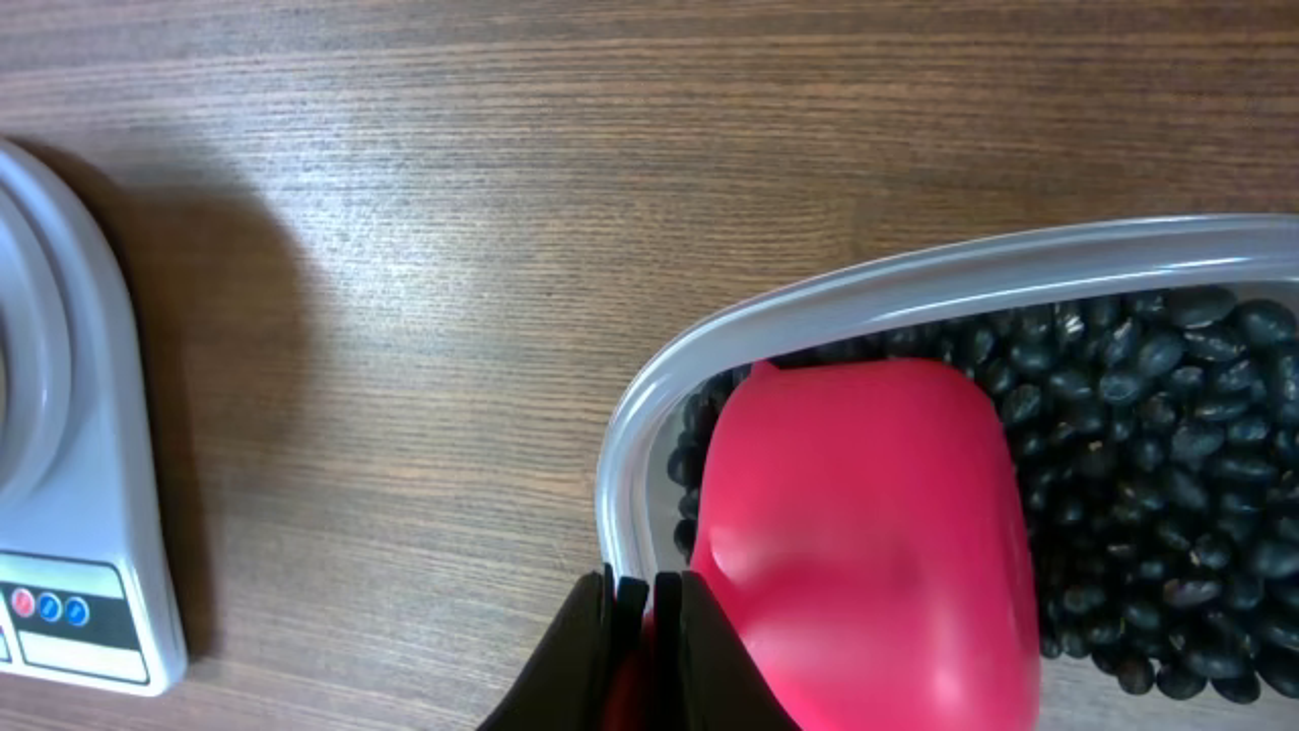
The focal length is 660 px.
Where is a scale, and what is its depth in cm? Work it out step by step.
Pixel: (92, 636)
Edges: (93, 222), (93, 687)
Size in the image = 687 - 222 = 465 px
True size ~ 18.5 cm
Distance = focal length * true size / size in the image = 660 * 18.5 / 465 = 26.3 cm
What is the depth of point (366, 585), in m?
0.245
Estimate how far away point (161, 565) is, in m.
0.252
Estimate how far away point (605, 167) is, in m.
0.201
